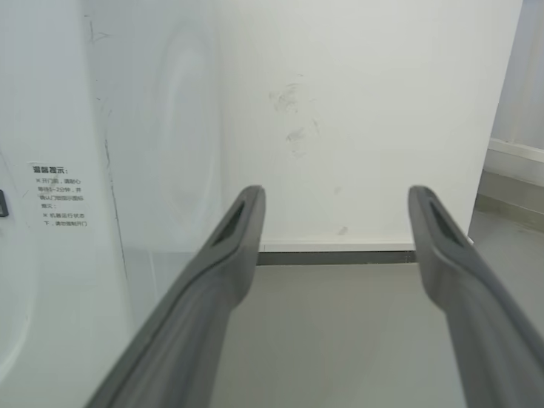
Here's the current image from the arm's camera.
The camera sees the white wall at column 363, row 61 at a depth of 0.824 m.
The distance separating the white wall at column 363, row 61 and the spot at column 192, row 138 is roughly 0.492 m.
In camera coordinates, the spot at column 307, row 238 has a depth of 1.038 m.
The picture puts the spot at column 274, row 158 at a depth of 0.944 m.
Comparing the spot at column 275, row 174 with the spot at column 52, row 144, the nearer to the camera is the spot at column 52, row 144.
